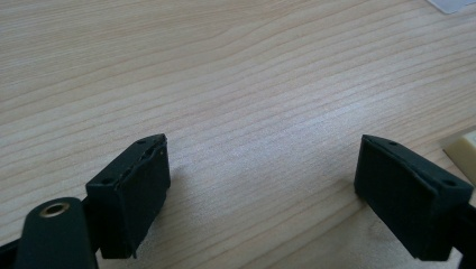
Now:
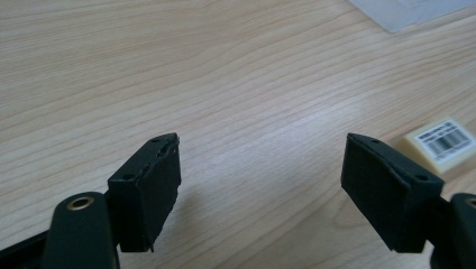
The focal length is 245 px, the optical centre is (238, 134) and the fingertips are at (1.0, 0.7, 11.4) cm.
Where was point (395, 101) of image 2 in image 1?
[449, 94]
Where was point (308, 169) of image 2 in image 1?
[341, 168]
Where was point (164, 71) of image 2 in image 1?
[183, 51]
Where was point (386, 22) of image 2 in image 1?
[440, 3]
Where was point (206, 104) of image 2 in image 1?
[227, 89]
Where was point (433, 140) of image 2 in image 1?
out of view
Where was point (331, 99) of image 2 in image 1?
[371, 88]
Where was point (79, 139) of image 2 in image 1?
[90, 121]
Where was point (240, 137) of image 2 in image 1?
[264, 127]
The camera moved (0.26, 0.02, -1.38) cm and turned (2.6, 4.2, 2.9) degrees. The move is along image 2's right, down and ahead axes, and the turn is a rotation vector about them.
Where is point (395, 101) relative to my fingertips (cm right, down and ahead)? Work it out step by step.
Same point in image 1: (449, 94)
Lens distortion: small
With the camera's turn undone = (449, 94) rotated by (-2.6, -4.2, -2.9) degrees = (416, 98)
Disparity in x = 416 - 395 = 21 px
Pixels from centre = 416 - 238 = 178 px
Depth = (focal length * move right - pixels from centre * move ahead) / disparity = (245 * 0.26 - 178 * (-1.38)) / 21 = (63.7 - (-245.64)) / 21 = 309.34 / 21 = 14.7 cm
Right of the camera = (x - centre x) * depth / focal length = (395 - 238) * 14.7 / 245 = 9.4 cm
Down from the camera = (y - centre y) * depth / focal length = (101 - 134) * 14.7 / 245 = -2.0 cm
Offset = (right, down, depth) - fingertips = (9.4, -2.0, 14.7) - (1.0, 0.7, 11.4) = (8.4, -2.7, 3.3) cm
Between the fingers? no
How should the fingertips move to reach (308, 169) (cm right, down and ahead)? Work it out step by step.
Same point in image 1: (341, 168)
Lens distortion: small
With the camera's turn undone = (341, 168) rotated by (-2.6, -4.2, -2.9) degrees = (323, 174)
Disparity in x = 323 - 308 = 15 px
Pixels from centre = 323 - 238 = 85 px
Depth = (focal length * move right - pixels from centre * move ahead) / disparity = (245 * 0.26 - 85 * (-1.38)) / 15 = (63.7 - (-117.3)) / 15 = 181 / 15 = 12.1 cm
Right of the camera = (x - centre x) * depth / focal length = (308 - 238) * 12.1 / 245 = 3.5 cm
Down from the camera = (y - centre y) * depth / focal length = (169 - 134) * 12.1 / 245 = 1.7 cm
Offset = (right, down, depth) - fingertips = (3.5, 1.7, 12.1) - (1.0, 0.7, 11.4) = (2.5, 1.0, 0.7) cm
Between the fingers? maybe
